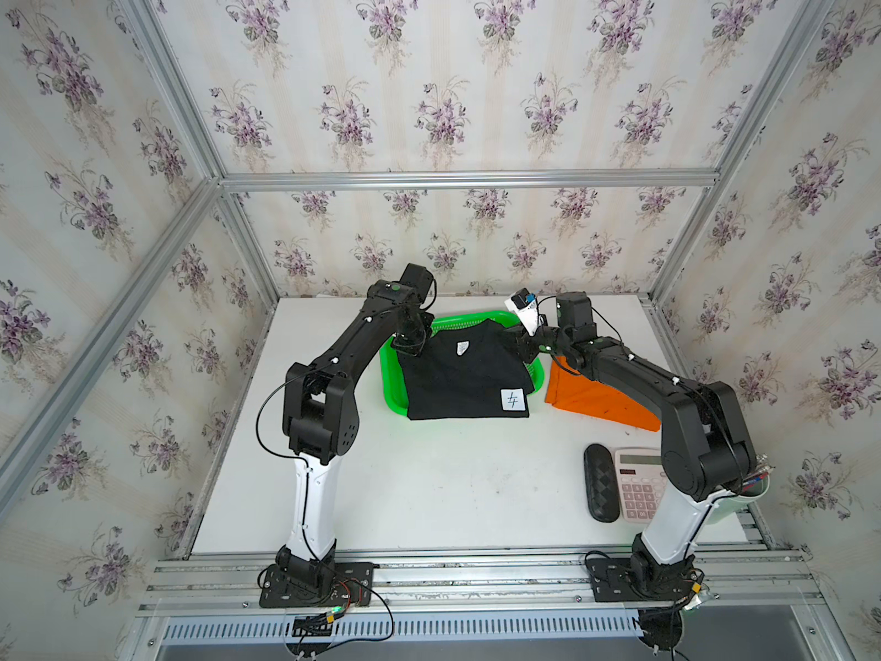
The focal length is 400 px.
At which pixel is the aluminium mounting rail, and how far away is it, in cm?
(785, 576), 76.8 cm
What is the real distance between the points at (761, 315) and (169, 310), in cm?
128.8
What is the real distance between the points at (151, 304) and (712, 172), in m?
1.235
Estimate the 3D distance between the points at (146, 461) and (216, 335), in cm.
32.7
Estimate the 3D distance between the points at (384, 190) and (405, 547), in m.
0.824
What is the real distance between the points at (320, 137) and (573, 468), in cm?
93.8
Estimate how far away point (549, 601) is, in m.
0.738
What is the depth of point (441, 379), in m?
0.921
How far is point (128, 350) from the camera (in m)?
0.726
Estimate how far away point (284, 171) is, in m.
0.980
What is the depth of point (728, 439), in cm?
51.3
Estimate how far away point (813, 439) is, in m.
0.770
